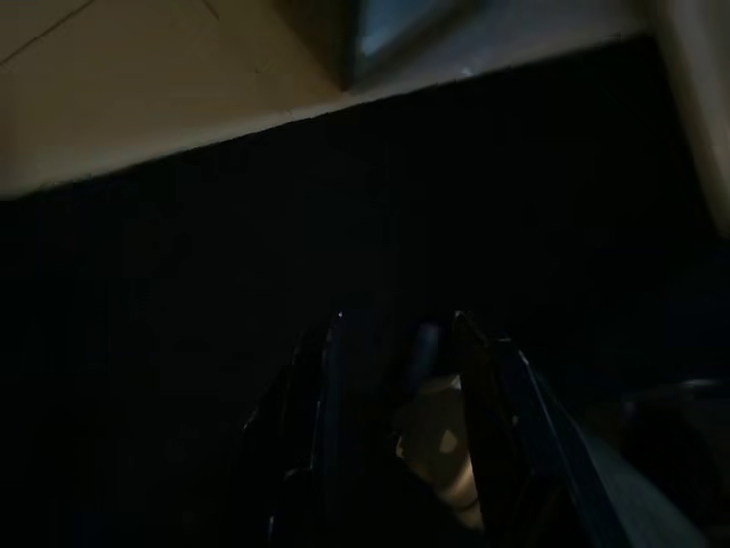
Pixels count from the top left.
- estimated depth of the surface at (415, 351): 0.63 m
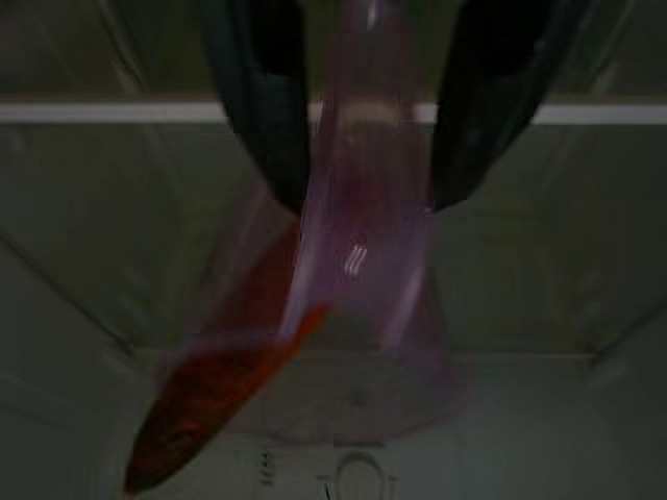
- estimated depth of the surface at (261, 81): 0.06 m
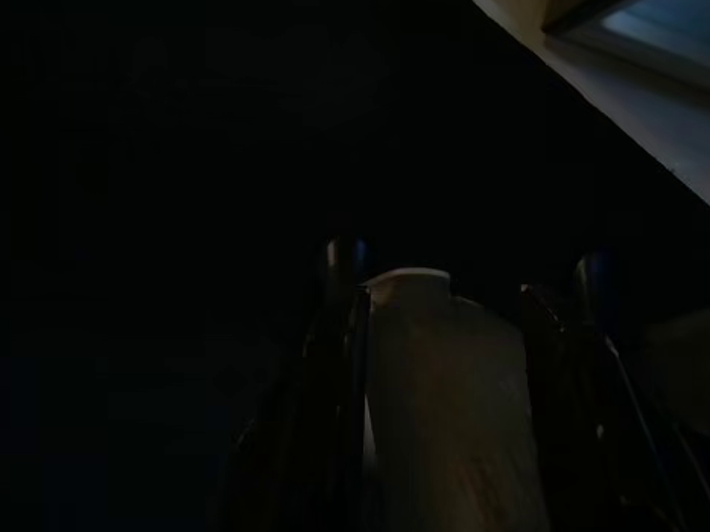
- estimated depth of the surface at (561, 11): 0.58 m
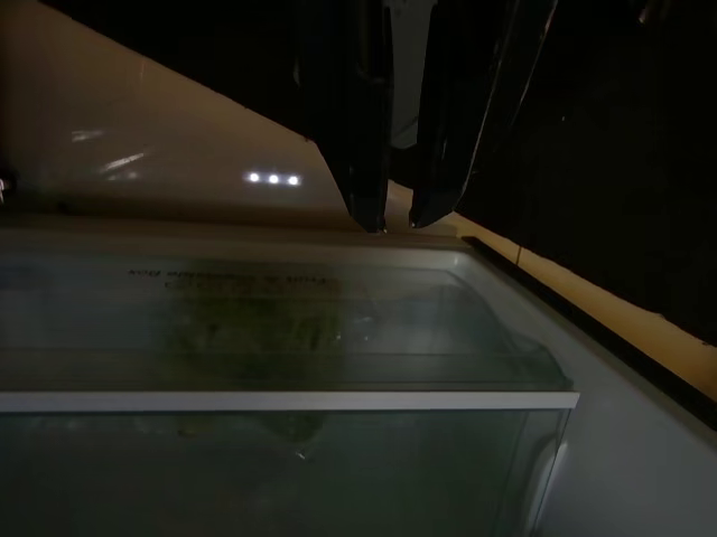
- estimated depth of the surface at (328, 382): 0.24 m
